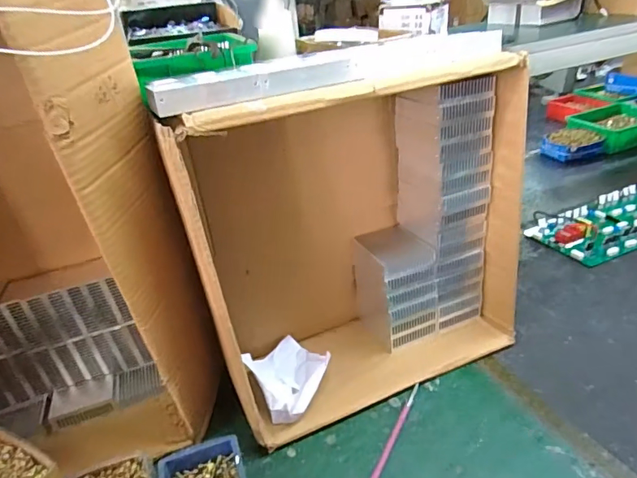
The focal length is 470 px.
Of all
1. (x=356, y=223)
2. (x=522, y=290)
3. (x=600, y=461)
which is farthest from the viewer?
(x=522, y=290)

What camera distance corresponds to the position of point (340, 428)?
62.6cm

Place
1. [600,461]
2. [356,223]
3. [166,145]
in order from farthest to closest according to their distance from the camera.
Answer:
[356,223]
[600,461]
[166,145]

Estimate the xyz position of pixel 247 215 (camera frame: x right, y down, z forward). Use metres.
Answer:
(-0.099, -0.034, 0.651)

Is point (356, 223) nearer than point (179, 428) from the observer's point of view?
No

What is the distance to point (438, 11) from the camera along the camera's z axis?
85.5cm

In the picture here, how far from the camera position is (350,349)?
0.72 metres

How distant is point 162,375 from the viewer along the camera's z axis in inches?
21.40

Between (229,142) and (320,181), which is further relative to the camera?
(320,181)

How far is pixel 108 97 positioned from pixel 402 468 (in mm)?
524

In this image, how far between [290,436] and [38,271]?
42.9cm

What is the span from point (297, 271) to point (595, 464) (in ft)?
1.45

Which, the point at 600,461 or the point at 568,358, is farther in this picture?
the point at 568,358

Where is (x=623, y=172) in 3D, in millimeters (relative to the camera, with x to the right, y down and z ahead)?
(802, -175, 1248)

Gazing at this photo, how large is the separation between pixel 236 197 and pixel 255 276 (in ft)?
0.40

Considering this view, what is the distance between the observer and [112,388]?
0.68 m

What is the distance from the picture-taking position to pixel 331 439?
61.1 cm

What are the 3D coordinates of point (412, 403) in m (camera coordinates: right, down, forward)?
(0.128, 0.225, 0.645)

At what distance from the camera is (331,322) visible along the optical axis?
0.76 meters

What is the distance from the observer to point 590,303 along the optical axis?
0.80 meters

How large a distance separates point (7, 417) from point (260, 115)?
574 millimetres

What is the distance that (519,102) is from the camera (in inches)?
23.36

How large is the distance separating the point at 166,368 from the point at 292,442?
19.5 cm
